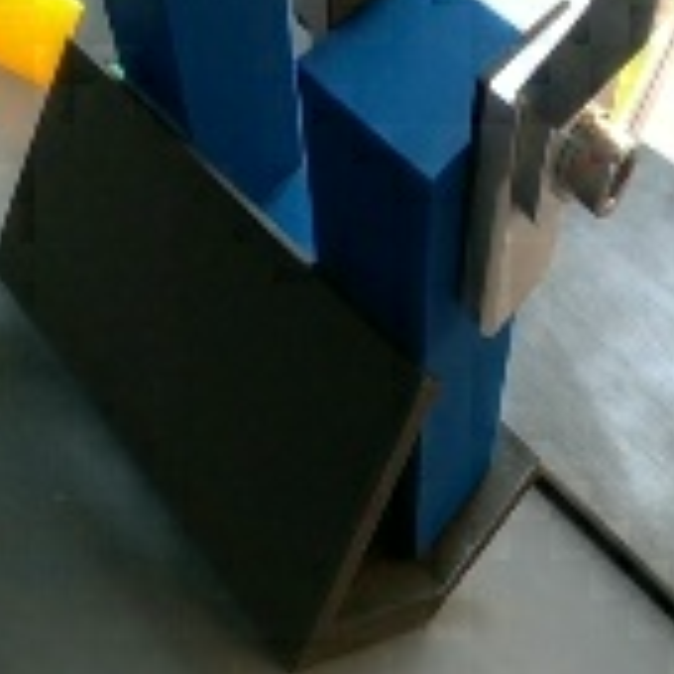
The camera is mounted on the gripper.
In this picture, how far from the camera is the black fixture at x=185, y=374? Measure in inches. Return JSON.
Answer: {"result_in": 6.4}
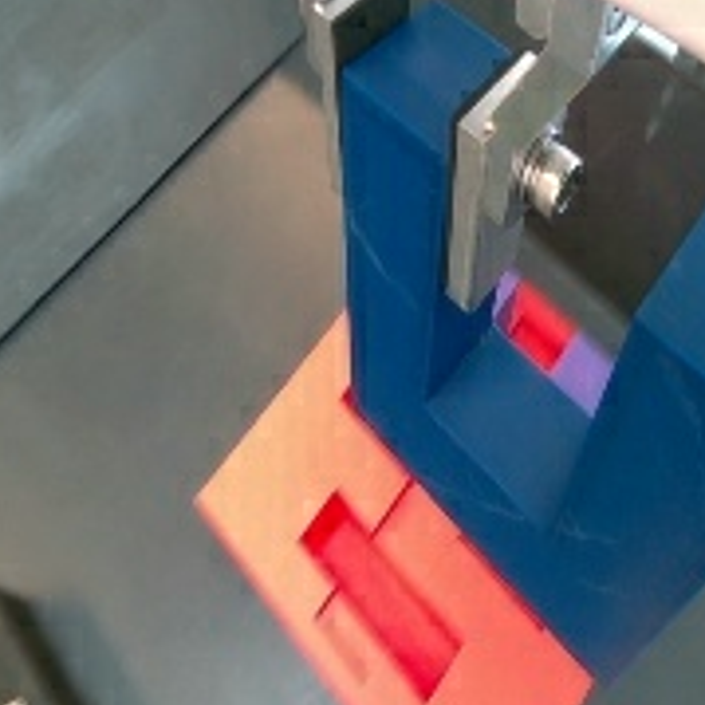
In this picture, how far from the camera is the spot at x=679, y=9? Measure in inches. Return JSON.
Answer: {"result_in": 2.4}
